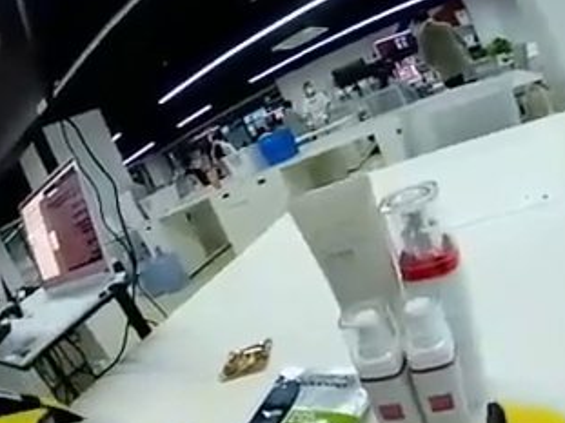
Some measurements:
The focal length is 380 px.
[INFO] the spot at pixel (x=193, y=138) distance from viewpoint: 204.0 in
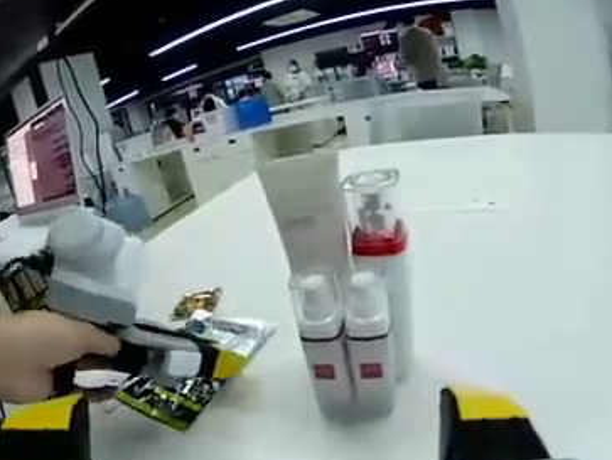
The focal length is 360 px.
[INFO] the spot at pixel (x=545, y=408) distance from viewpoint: 7.7 in
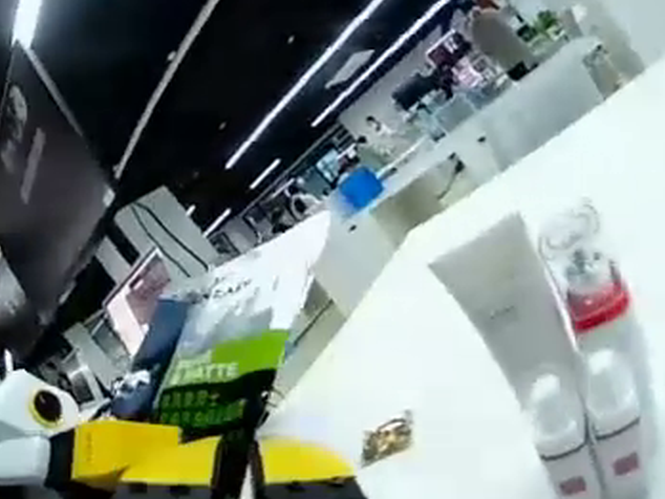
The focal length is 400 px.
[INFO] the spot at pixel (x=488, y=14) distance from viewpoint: 128.7 in
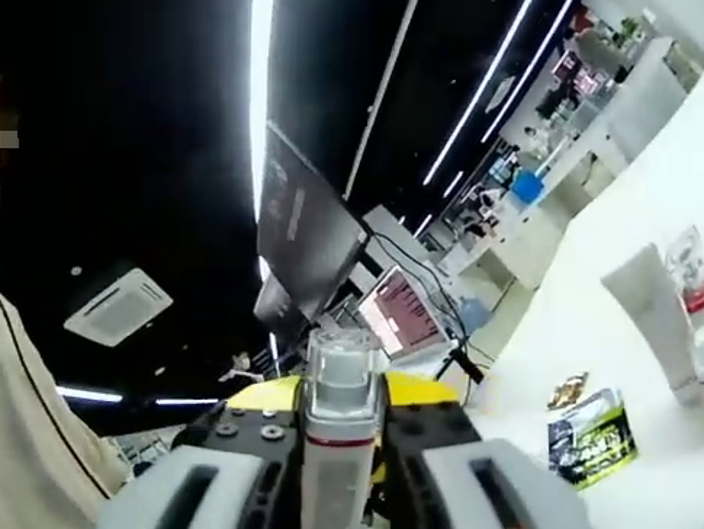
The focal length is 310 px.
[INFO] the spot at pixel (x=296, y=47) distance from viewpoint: 74.0 in
